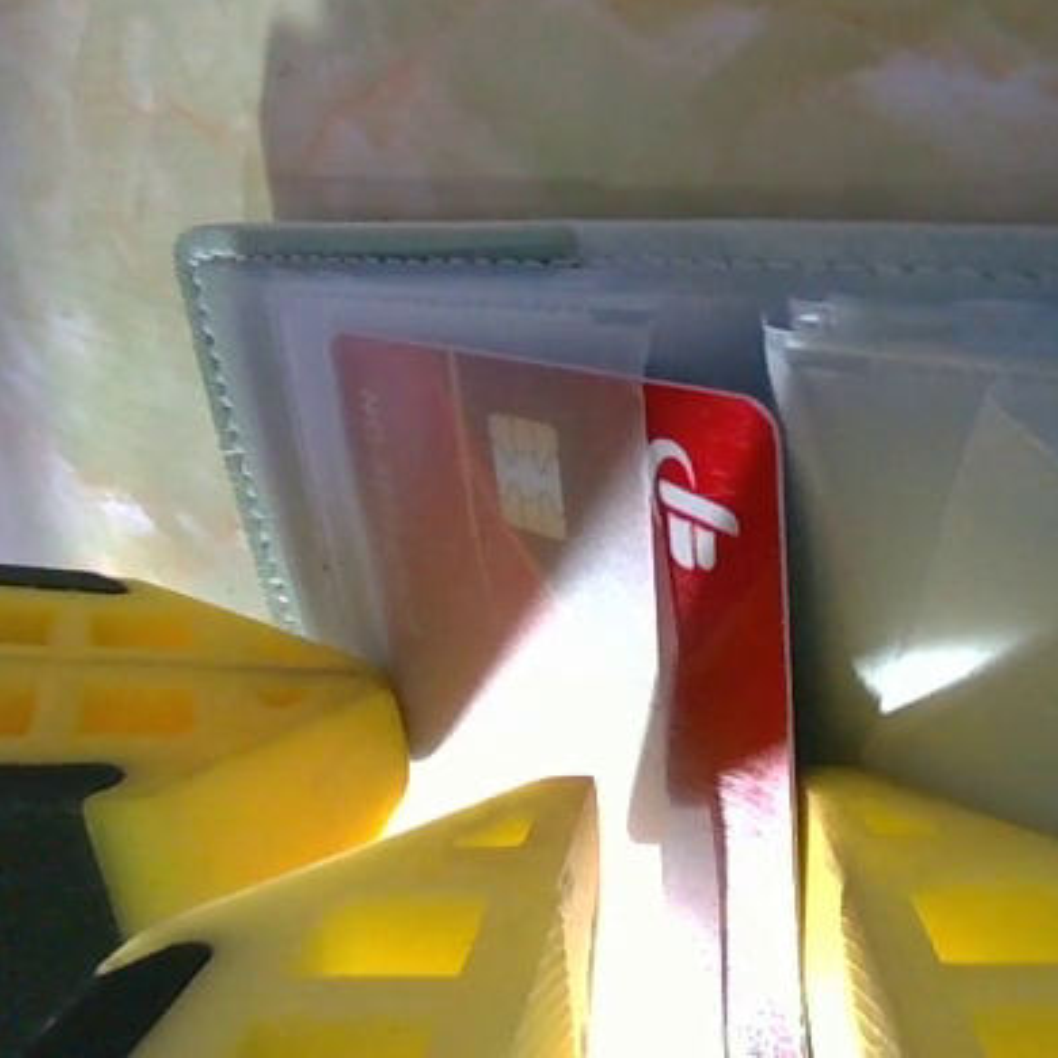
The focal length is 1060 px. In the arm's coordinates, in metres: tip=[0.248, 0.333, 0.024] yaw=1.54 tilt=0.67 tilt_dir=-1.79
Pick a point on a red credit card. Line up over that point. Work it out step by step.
Red credit card: at (717, 571)
Spot straight below the gripper: (706, 814)
Gap right in the picture ≈ 0.001 m
Gap up in the picture ≈ 0.025 m
Picture right, in the arm's axes = (cos(yaw), sin(yaw)) = (cos(1.54), sin(1.54)) = (0.031, 1.000)
Picture up, in the arm's axes = (-sin(yaw), cos(yaw)) = (-1.000, 0.031)
Move = gap right × picture right + gap up × picture up = 0.001 × (0.031, 1.000) + 0.025 × (-1.000, 0.031) = (-0.025, 0.002) m
Goal = tip + move = (0.248, 0.333) + (-0.025, 0.002) = (0.223, 0.335) m
Distance to move = √((-0.025)² + 0.002²) = 0.025 m
Lined up before the move (within 0.02 m)? 0.025 ≥ 0.02, so no
